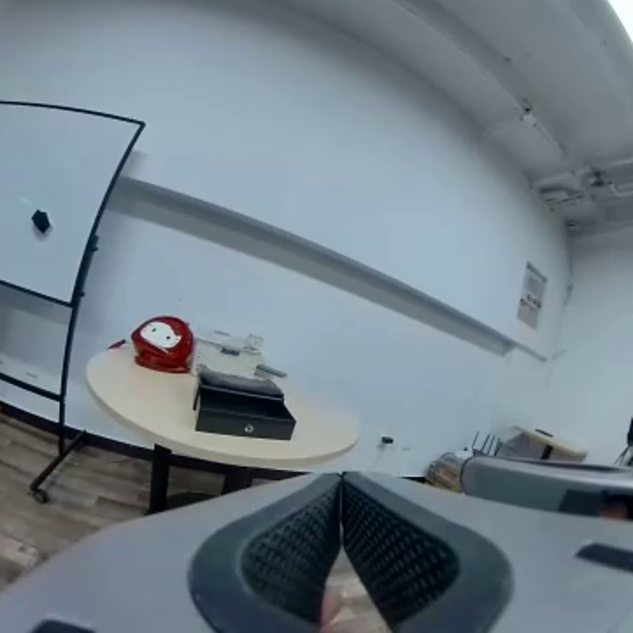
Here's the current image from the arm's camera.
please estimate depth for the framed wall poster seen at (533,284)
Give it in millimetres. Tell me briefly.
Approximately 2134 millimeters.
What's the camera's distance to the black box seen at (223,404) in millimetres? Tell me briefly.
656 millimeters from the camera.
